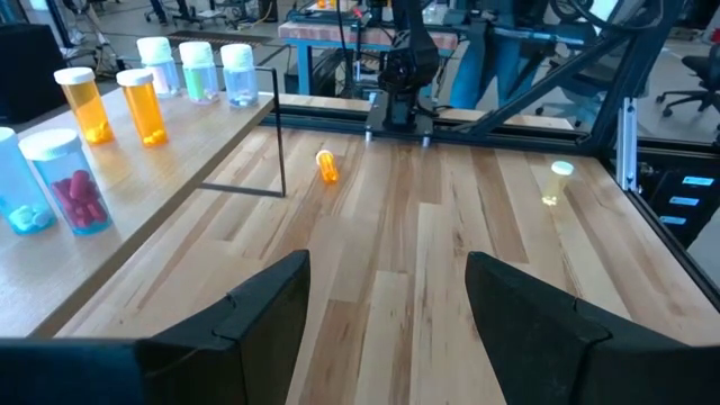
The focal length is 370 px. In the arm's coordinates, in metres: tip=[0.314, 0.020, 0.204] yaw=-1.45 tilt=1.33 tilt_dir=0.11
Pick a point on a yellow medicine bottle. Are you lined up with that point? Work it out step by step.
Yellow medicine bottle: at (136, 78)
Where the gripper would land if lowered straight down: below the image
Error right in the image ≈ -0.198 m
Error up in the image ≈ 0.229 m
Image right, in the arm's axes = (cos(yaw), sin(yaw)) = (cos(-1.45), sin(-1.45)) = (0.121, -0.993)
Image up, in the arm's axes = (-sin(yaw), cos(yaw)) = (0.993, 0.121)
Move = error right × image right + error up × image up = -0.198 × (0.121, -0.993) + 0.229 × (0.993, 0.121) = (0.203, 0.224) m
Goal = tip + move = (0.314, 0.020) + (0.203, 0.224) = (0.517, 0.244) m
Length of the move = √(0.203² + 0.224²) = 0.302 m
Lined up (within 0.02 m)? 0.302 ≥ 0.02, so no
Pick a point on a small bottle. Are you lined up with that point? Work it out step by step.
Small bottle: at (73, 78)
Where the gripper would land if lowered straight down: below the image
Error right in the image ≈ -0.249 m
Error up in the image ≈ 0.227 m
Image right, in the arm's axes = (cos(yaw), sin(yaw)) = (cos(-1.45), sin(-1.45)) = (0.121, -0.993)
Image up, in the arm's axes = (-sin(yaw), cos(yaw)) = (0.993, 0.121)
Move = error right × image right + error up × image up = -0.249 × (0.121, -0.993) + 0.227 × (0.993, 0.121) = (0.195, 0.275) m
Goal = tip + move = (0.314, 0.020) + (0.195, 0.275) = (0.509, 0.295) m
Length of the move = √(0.195² + 0.275²) = 0.337 m
Lined up (within 0.02 m)? 0.337 ≥ 0.02, so no
